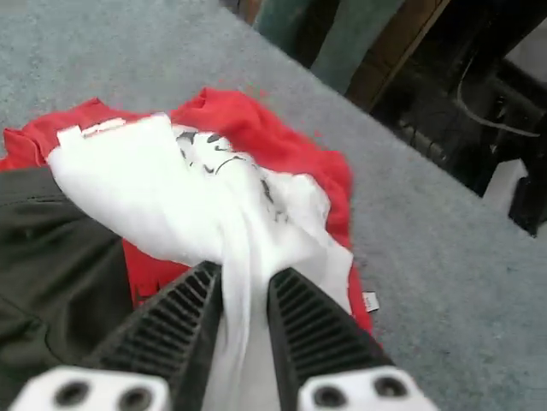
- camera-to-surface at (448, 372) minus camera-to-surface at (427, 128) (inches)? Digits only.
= -37.5
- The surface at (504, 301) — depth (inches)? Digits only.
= 14.3
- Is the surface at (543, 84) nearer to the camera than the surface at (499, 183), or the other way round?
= surface at (499, 183)
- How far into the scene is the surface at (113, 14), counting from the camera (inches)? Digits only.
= 15.7
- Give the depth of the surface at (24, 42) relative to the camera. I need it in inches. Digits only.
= 14.5
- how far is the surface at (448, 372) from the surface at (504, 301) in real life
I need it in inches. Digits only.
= 3.6
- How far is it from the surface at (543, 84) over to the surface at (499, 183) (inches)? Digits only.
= 21.7
